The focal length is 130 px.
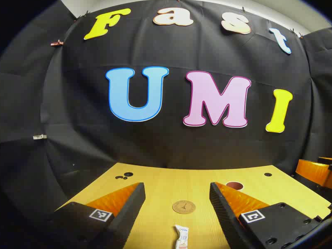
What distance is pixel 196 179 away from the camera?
24.60 inches

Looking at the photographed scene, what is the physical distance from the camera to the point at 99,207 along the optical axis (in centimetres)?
8.5

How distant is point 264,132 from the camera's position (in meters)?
0.624

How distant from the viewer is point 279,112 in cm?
58.1

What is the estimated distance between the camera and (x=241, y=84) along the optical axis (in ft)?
1.924

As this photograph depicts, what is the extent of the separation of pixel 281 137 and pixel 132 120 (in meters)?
0.927

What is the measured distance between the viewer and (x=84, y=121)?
2.253 ft

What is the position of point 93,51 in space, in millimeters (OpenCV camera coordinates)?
(-471, -517, 630)

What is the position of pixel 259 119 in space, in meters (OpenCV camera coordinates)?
(0.527, -0.033, 0.613)

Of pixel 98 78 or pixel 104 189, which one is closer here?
pixel 104 189

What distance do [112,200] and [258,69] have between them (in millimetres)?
859

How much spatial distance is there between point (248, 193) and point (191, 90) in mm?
627

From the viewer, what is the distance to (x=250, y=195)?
419 mm

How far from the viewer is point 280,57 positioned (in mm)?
504

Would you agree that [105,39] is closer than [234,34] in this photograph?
No

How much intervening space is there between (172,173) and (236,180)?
357 mm

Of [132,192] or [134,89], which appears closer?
[132,192]
